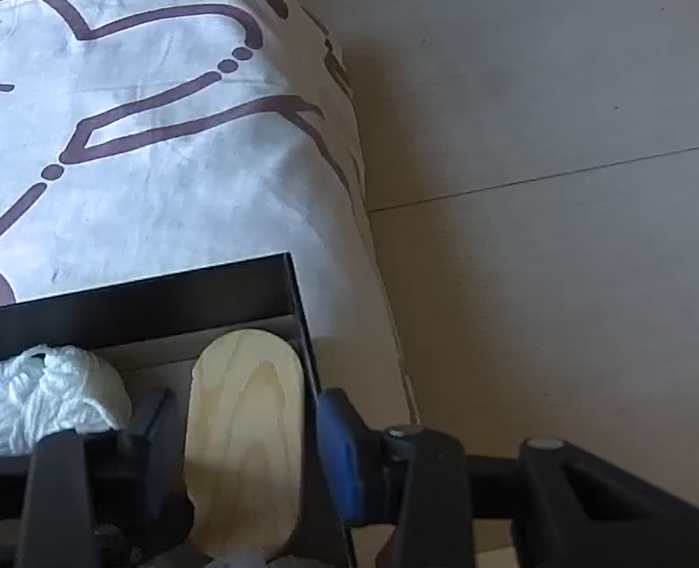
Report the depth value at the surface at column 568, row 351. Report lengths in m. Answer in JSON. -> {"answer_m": 0.450}
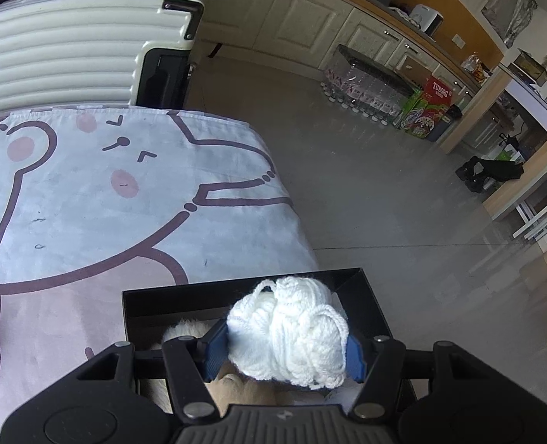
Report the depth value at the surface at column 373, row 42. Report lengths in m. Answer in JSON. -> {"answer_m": 1.053}
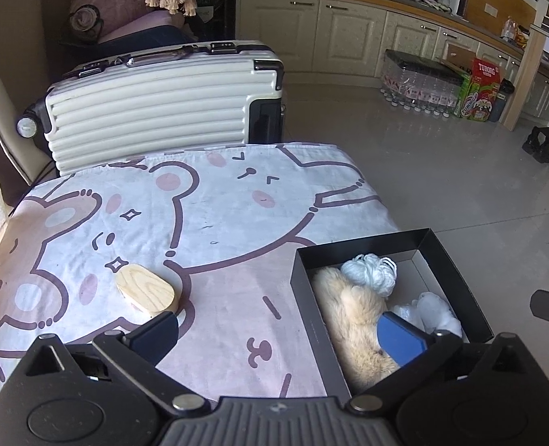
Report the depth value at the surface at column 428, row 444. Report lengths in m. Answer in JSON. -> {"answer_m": 0.041}
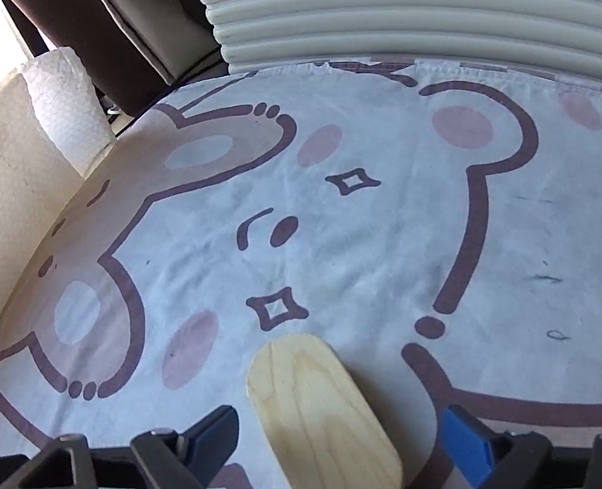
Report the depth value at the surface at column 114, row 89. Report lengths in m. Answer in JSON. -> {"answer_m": 0.452}
